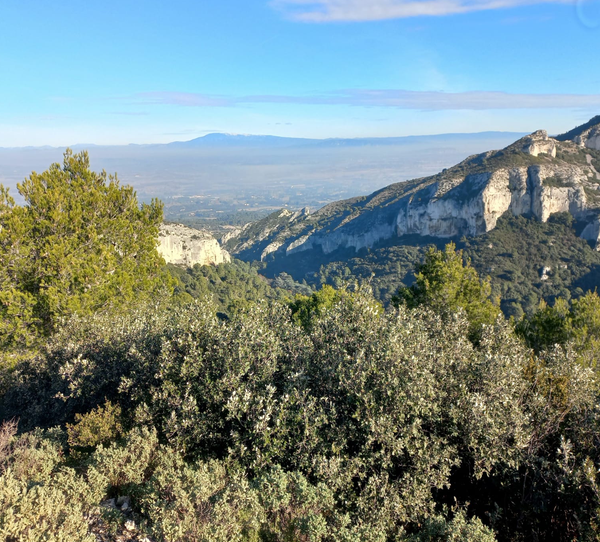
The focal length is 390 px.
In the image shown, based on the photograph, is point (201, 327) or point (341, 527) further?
point (201, 327)

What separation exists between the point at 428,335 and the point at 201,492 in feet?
24.1

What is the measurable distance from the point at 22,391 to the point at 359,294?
36.7ft

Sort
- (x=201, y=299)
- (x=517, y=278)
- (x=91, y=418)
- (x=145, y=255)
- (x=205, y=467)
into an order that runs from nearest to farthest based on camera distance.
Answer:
(x=205, y=467) → (x=91, y=418) → (x=201, y=299) → (x=145, y=255) → (x=517, y=278)

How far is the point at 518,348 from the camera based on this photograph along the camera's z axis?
11.4 meters

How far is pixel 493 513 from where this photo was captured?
305 inches

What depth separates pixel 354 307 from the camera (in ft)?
33.6

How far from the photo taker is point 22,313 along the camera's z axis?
1394cm

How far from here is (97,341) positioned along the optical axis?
39.9ft

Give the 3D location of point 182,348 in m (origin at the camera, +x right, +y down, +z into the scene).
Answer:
(-2.80, 1.86, 9.34)

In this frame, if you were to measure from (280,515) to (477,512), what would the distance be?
483cm

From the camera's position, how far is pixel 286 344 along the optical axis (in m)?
9.77

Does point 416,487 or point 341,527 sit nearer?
point 341,527

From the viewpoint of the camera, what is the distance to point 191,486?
6.41m

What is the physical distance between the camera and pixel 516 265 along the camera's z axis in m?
79.1

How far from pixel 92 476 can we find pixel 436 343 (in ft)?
25.9

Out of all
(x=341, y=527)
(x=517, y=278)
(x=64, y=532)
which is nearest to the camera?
(x=64, y=532)

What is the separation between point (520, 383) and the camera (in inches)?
351

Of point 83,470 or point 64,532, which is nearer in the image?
point 64,532

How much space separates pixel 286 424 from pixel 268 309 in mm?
4744

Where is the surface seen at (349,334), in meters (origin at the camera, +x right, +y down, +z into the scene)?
(1.17, 1.51, 9.23)

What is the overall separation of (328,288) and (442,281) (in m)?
9.78

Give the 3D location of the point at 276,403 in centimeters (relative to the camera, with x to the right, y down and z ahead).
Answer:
(-47, 268, 787)
